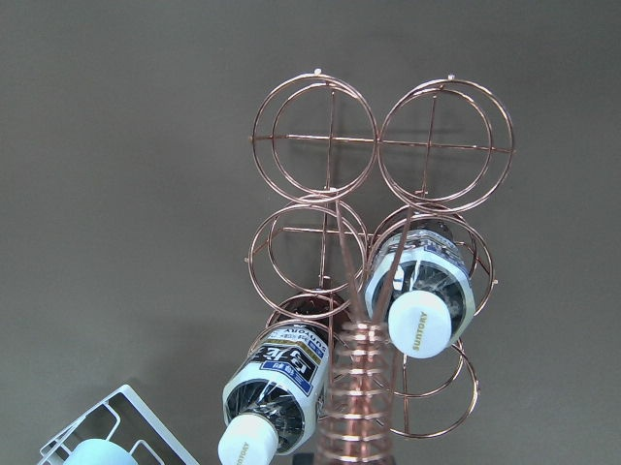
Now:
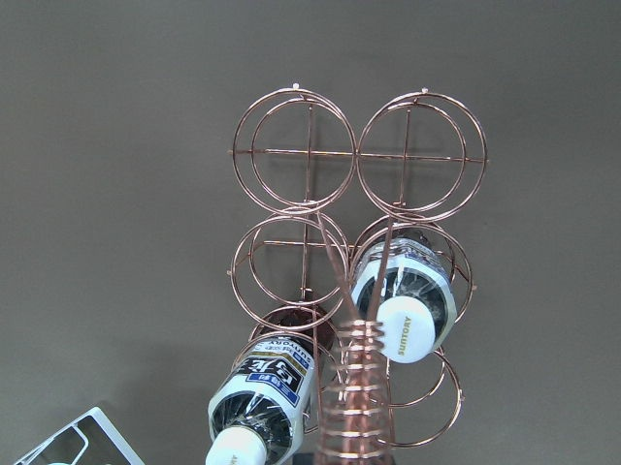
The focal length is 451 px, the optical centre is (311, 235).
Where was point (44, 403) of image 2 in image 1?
[71, 381]
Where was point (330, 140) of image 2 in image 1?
[352, 126]
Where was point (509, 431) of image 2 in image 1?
[528, 422]
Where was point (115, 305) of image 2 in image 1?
[139, 288]
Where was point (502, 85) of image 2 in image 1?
[532, 70]
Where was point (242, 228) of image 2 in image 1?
[262, 214]
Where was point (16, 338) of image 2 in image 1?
[44, 318]
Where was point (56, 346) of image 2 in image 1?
[82, 326]
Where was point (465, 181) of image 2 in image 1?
[490, 170]
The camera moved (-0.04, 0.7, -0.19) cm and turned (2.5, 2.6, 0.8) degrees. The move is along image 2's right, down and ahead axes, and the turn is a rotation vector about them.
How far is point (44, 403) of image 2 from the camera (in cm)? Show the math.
Match in image 1: (71, 381)
Lens distortion: small
With the camera's turn undone = (71, 381) rotated by (-2.5, -2.6, -0.8) degrees = (42, 411)
Disparity in y = 411 - 403 = 8 px, too small to triangulate
Depth by eye ≈ 48.7 cm
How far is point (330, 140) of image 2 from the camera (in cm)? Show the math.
Match in image 1: (352, 126)
Lens distortion: small
With the camera's turn undone = (352, 126) rotated by (-2.5, -2.6, -0.8) degrees = (330, 147)
Disparity in y = 147 - 140 = 7 px, too small to triangulate
Depth by eye ≈ 42.5 cm
